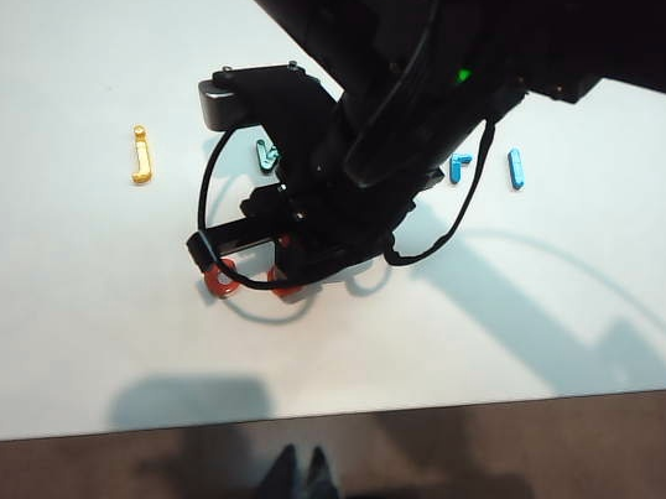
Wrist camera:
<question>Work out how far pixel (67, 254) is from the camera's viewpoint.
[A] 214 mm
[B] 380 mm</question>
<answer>B</answer>
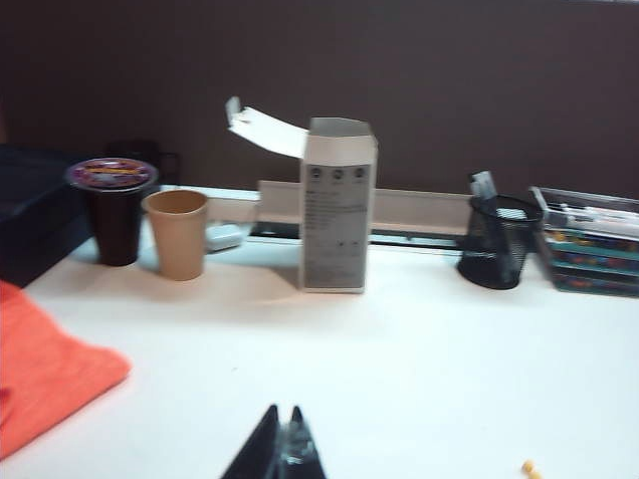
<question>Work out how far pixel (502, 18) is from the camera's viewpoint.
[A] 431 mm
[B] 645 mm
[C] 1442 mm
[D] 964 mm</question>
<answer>B</answer>
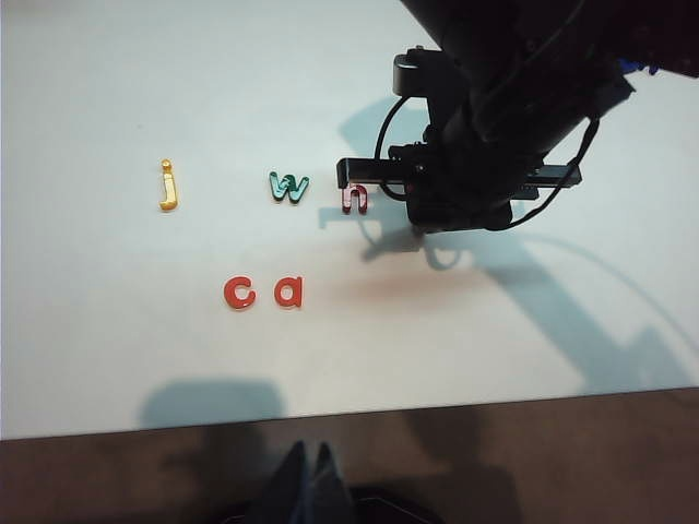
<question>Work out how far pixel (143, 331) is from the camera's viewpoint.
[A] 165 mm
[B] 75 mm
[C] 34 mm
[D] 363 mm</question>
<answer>D</answer>
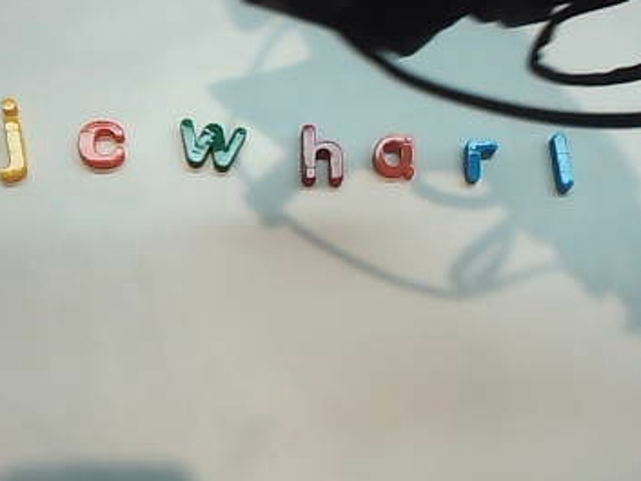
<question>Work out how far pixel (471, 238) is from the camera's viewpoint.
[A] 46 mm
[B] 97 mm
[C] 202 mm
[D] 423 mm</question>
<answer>D</answer>
